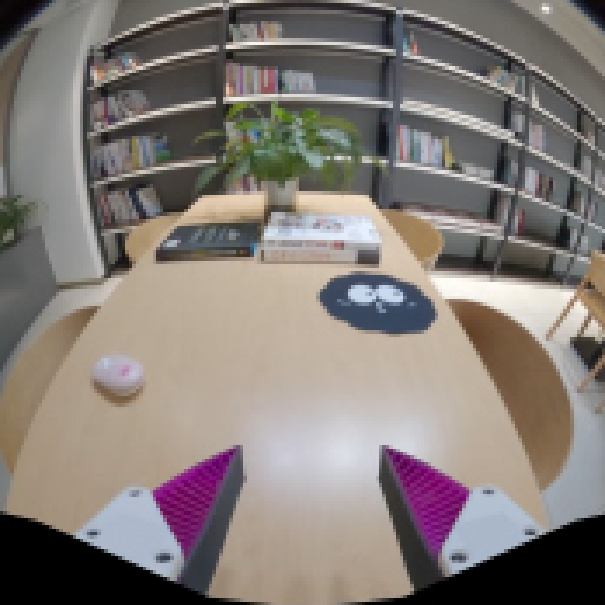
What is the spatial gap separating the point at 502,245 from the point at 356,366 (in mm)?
2419

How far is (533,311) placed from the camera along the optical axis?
1.974m

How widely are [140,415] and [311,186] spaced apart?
2.131 metres

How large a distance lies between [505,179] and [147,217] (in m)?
2.885

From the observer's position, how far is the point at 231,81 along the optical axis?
1.556 m

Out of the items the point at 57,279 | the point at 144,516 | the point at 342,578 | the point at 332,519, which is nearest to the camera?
the point at 144,516

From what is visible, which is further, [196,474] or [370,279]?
[370,279]

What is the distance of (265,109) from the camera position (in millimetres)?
1866

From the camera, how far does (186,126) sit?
6.241 feet

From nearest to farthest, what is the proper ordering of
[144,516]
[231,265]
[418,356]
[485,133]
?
[144,516], [418,356], [231,265], [485,133]

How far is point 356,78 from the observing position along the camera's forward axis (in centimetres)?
170.6

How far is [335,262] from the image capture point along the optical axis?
0.681 meters

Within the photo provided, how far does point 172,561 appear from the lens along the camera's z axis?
5.4cm

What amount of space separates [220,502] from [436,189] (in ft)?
8.562

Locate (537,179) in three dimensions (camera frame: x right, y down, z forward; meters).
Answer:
(2.005, -1.144, 1.849)

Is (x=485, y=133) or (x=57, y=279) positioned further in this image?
(x=57, y=279)

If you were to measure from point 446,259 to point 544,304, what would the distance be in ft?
3.386

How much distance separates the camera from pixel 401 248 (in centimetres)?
77.8

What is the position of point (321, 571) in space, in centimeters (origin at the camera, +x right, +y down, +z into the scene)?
(1.7, 24.1, 19.2)

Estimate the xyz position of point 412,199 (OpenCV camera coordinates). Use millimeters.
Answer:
(882, -855, 2278)

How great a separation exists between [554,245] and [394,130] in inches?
81.18

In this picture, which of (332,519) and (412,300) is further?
(412,300)

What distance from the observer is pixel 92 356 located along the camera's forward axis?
1.357ft
